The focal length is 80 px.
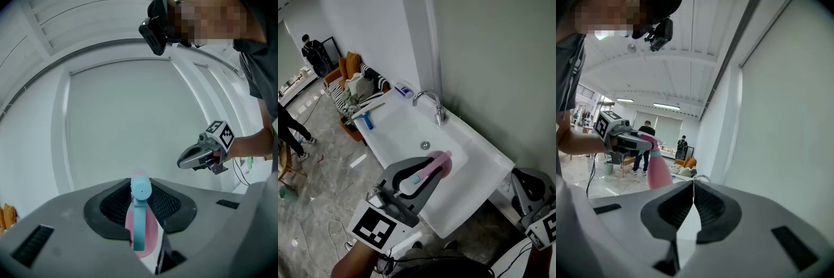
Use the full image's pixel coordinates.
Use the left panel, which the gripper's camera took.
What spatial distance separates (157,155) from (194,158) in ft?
1.548

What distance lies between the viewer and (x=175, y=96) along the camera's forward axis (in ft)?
2.696

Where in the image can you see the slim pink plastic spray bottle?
[149, 235]

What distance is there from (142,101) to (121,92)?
23.8 cm

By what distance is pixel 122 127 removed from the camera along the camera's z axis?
69.3 centimetres

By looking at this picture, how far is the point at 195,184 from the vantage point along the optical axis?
64.9 centimetres

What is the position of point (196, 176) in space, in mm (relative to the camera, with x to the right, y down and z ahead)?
(569, 364, 674)

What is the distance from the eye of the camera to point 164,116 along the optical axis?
75.3 centimetres

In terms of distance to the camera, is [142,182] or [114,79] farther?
[114,79]

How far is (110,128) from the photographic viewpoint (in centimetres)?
68.2

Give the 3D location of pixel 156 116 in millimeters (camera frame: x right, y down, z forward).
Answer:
(166, -211, 744)

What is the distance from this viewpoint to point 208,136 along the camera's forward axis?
0.727ft

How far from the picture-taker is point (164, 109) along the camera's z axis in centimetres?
76.8

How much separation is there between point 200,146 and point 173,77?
1083 millimetres

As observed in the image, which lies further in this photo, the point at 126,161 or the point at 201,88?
the point at 201,88

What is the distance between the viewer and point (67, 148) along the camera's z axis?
60.9 cm

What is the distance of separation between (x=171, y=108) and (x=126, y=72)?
2.302 feet

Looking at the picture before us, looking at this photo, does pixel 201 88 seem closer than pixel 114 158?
No
